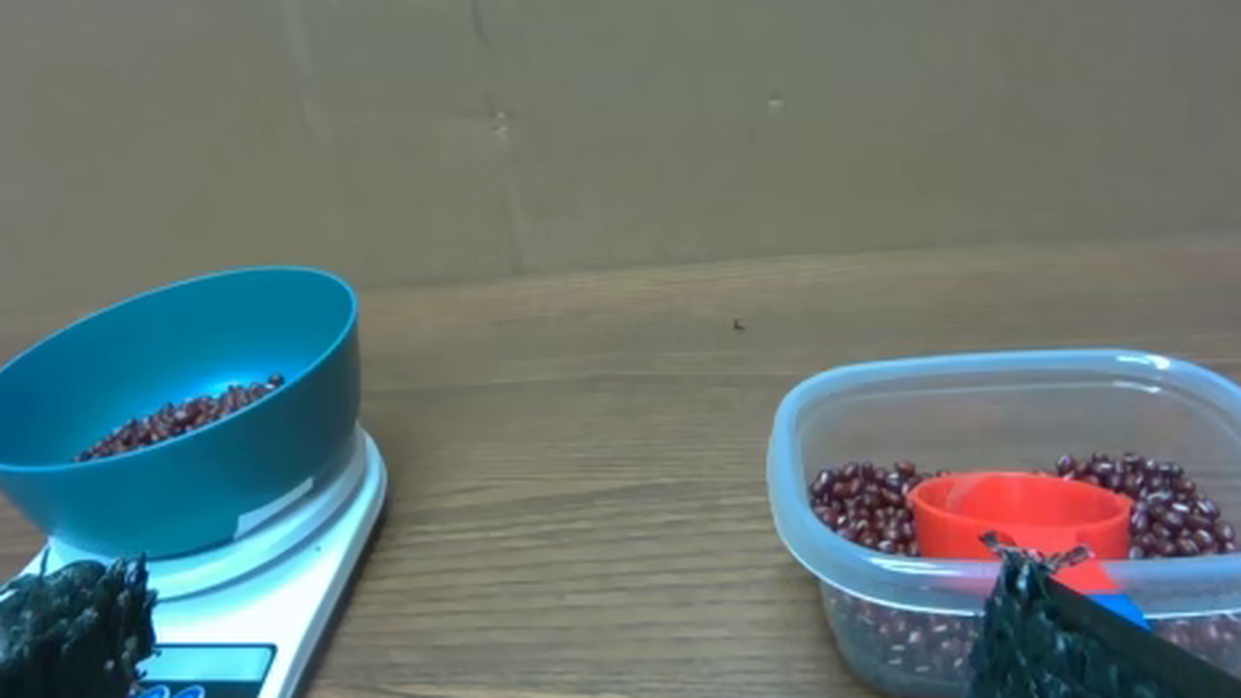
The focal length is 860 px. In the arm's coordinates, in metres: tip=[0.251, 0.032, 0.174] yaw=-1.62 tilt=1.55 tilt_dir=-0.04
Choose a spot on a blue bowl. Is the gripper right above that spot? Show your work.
Blue bowl: at (237, 325)
Going straight down, the gripper lands: below the picture
Offset right in the picture ≈ -0.196 m
Offset up in the picture ≈ 0.327 m
Picture right, in the arm's axes = (cos(yaw), sin(yaw)) = (cos(-1.62), sin(-1.62)) = (-0.049, -0.999)
Picture up, in the arm's axes = (-sin(yaw), cos(yaw)) = (0.999, -0.049)
Move = offset right · picture right + offset up · picture up = -0.196 · (-0.049, -0.999) + 0.327 · (0.999, -0.049) = (0.336, 0.180) m
Goal = tip + move = (0.251, 0.032) + (0.336, 0.180) = (0.587, 0.212) m
Length of the move = √(0.336² + 0.180²) = 0.381 m
Lined up (within 0.02 m)? 0.381 ≥ 0.02, so no
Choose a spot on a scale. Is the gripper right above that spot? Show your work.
Scale: at (247, 593)
Going straight down, the gripper lands: below the picture
Offset right in the picture ≈ -0.157 m
Offset up in the picture ≈ 0.186 m
Picture right, in the arm's axes = (cos(yaw), sin(yaw)) = (cos(-1.62), sin(-1.62)) = (-0.049, -0.999)
Picture up, in the arm's axes = (-sin(yaw), cos(yaw)) = (0.999, -0.049)
Move = offset right · picture right + offset up · picture up = -0.157 · (-0.049, -0.999) + 0.186 · (0.999, -0.049) = (0.194, 0.148) m
Goal = tip + move = (0.251, 0.032) + (0.194, 0.148) = (0.445, 0.180) m
Length of the move = √(0.194² + 0.148²) = 0.244 m
Lined up (within 0.02 m)? 0.244 ≥ 0.02, so no
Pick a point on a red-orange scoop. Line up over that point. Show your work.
Red-orange scoop: at (1048, 513)
Going straight down, the gripper lands: below the picture
Offset right in the picture ≈ 0.139 m
Offset up in the picture ≈ 0.154 m
Picture right, in the arm's axes = (cos(yaw), sin(yaw)) = (cos(-1.62), sin(-1.62)) = (-0.049, -0.999)
Picture up, in the arm's axes = (-sin(yaw), cos(yaw)) = (0.999, -0.049)
Move = offset right · picture right + offset up · picture up = 0.139 · (-0.049, -0.999) + 0.154 · (0.999, -0.049) = (0.147, -0.146) m
Goal = tip + move = (0.251, 0.032) + (0.147, -0.146) = (0.398, -0.114) m
Length of the move = √(0.147² + (-0.146)²) = 0.207 m
Lined up before the move (within 0.02 m)? 0.207 ≥ 0.02, so no
